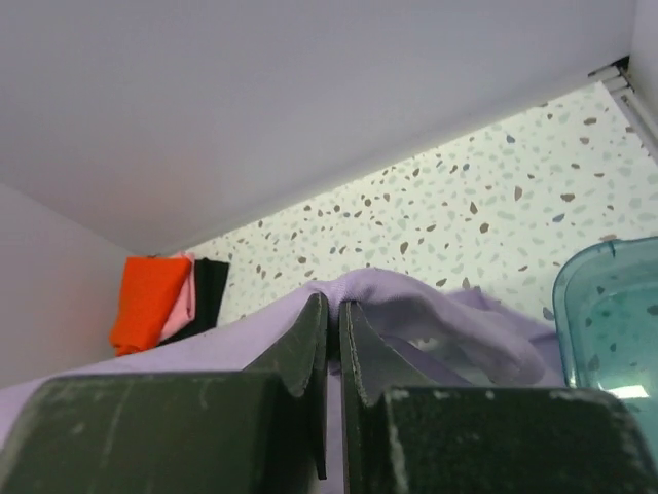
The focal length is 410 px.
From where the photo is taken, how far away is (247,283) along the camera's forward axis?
0.878 metres

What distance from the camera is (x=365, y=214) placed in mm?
803

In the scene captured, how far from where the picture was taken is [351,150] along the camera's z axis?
2.735 feet

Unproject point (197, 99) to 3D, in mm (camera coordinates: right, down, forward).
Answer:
(-244, -269, 703)

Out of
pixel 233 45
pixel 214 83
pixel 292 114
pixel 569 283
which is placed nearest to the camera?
pixel 569 283

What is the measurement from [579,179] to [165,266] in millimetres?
837

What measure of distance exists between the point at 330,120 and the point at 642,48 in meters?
0.526

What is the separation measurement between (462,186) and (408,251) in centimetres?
15.2

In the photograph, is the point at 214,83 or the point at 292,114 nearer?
the point at 214,83

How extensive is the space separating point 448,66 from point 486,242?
0.306m

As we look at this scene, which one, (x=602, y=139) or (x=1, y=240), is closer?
(x=602, y=139)

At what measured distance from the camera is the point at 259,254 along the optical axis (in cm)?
89.8

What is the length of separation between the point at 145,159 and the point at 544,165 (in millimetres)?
748

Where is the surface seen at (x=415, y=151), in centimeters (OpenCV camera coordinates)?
(15.8, -20.4, 81.3)

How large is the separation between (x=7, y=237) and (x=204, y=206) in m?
0.399

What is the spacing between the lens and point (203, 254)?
0.996 metres

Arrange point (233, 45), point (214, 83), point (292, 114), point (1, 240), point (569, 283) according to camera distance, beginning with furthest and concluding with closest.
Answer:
point (1, 240), point (292, 114), point (214, 83), point (233, 45), point (569, 283)

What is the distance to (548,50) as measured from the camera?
26.48 inches

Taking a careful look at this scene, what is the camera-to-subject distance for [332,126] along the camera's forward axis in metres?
0.777

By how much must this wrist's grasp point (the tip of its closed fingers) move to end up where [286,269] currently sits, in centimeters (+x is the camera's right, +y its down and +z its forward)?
(-10.4, 1.5, 69.2)

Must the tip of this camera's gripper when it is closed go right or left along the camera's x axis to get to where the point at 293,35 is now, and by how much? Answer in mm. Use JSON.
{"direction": "left", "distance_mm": 66}

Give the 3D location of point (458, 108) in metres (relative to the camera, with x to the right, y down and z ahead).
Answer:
(0.228, -0.273, 0.761)

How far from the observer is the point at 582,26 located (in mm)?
639

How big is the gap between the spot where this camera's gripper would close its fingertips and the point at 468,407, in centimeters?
11.8

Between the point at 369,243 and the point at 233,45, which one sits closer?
the point at 233,45

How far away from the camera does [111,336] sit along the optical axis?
0.871 m

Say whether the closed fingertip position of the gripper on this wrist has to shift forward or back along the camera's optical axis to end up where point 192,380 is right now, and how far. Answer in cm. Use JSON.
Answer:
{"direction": "back", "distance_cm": 11.6}
